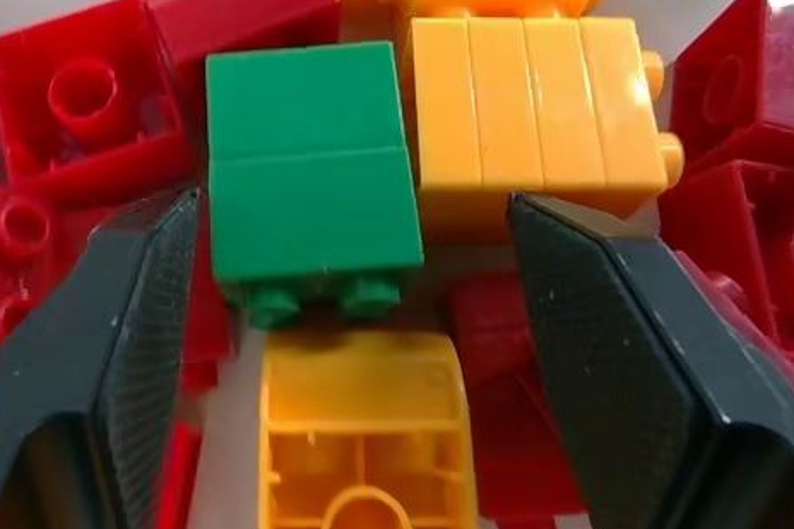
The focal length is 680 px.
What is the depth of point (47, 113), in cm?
12.3
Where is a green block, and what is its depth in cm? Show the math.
Pixel: (308, 182)
Edge pixels: (296, 48), (321, 297)
Size in pixels = sqrt((321 - 296)**2 + (297 - 48)**2) = 250 px
True size ~ 3.9 cm
Depth = focal length * true size / size in pixels = 680 * 3.9 / 250 = 10.6 cm
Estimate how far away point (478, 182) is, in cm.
10.1
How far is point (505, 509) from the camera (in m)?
0.101
